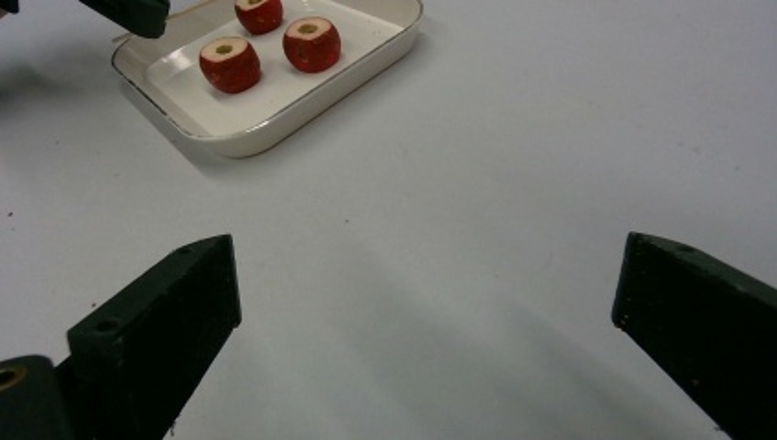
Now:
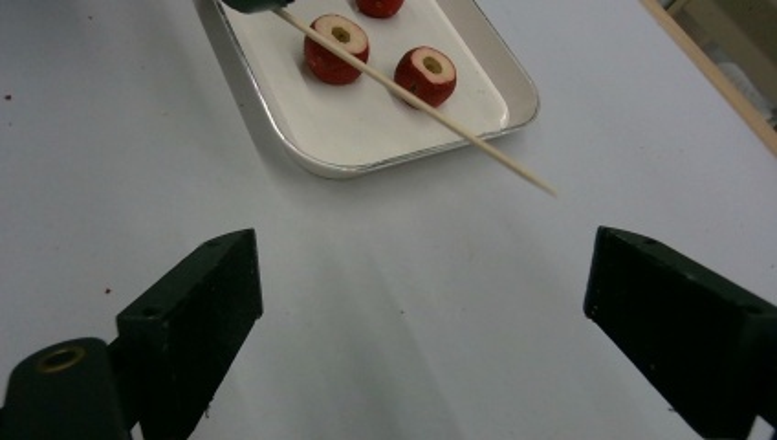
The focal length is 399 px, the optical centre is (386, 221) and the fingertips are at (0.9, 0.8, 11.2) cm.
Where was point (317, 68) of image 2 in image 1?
[219, 83]
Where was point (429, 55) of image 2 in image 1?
[302, 24]
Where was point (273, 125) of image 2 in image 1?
[181, 130]
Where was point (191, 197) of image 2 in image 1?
[147, 217]
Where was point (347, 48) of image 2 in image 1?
[230, 55]
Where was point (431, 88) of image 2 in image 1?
[313, 45]
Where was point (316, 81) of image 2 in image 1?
[228, 96]
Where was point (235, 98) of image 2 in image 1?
[166, 137]
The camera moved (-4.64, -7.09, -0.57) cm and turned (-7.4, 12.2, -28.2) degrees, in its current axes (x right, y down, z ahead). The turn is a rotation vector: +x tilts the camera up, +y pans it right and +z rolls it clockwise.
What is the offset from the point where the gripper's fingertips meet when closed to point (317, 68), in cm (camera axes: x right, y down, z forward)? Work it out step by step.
Match in image 1: (219, 83)
Lens distortion: small
Corrected for the turn = (219, 83) rotated by (7.4, -12.2, 28.2) degrees = (214, -93)
Shift in y = -93 - 68 = -161 px
Pixels from centre = -93 - 221 = -314 px
Depth = (focal length × move down - pixels from centre × move ahead) / shift = (399 × (-7.09) - (-314) × (-0.57)) / (-161) = (-2828.91 - 178.98) / (-161) = -3007.89 / (-161) = 18.7 cm
Right of the camera = (x - centre x) × depth / focal length = (317 - 386) × 18.7 / 399 = -3.2 cm
Down from the camera = (y - centre y) × depth / focal length = (68 - 221) × 18.7 / 399 = -7.2 cm
From the fingertips = (right, down, depth) - fingertips = (-3.2, -7.2, 18.7) - (0.9, 0.8, 11.2) = (-4.1, -8.0, 7.5) cm
Would closing now pinch that exact spot? no
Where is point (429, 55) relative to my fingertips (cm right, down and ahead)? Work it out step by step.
Match in image 1: (302, 24)
Lens distortion: small
Corrected for the turn = (302, 24) rotated by (7.4, -12.2, 28.2) degrees = (334, -95)
Shift in y = -95 - 55 = -150 px
Pixels from centre = -95 - 221 = -316 px
Depth = (focal length × move down - pixels from centre × move ahead) / shift = (399 × (-7.09) - (-316) × (-0.57)) / (-150) = (-2828.91 - 180.12) / (-150) = -3009.03 / (-150) = 20.1 cm
Right of the camera = (x - centre x) × depth / focal length = (429 - 386) × 20.1 / 399 = 2.2 cm
Down from the camera = (y - centre y) × depth / focal length = (55 - 221) × 20.1 / 399 = -8.4 cm
From the fingertips = (right, down, depth) - fingertips = (2.2, -8.4, 20.1) - (0.9, 0.8, 11.2) = (1.3, -9.2, 8.9) cm
Would closing now pinch that exact spot? no
